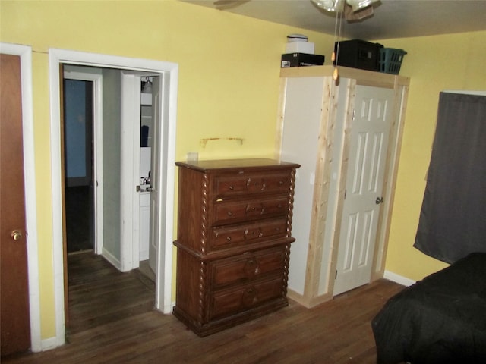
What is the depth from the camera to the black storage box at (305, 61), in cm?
356.4
